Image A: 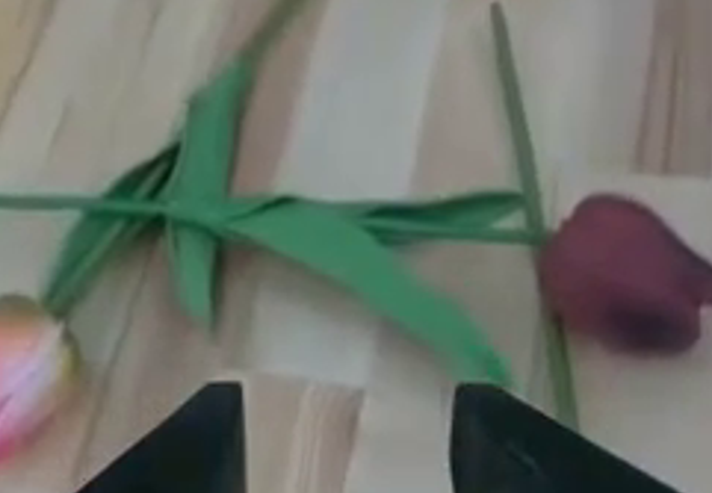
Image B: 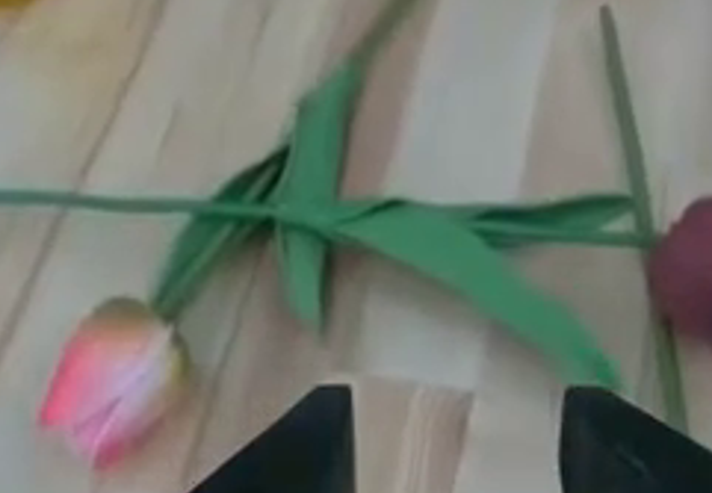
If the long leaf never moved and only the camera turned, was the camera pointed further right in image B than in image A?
no
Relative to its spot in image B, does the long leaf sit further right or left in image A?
left
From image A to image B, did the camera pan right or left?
left
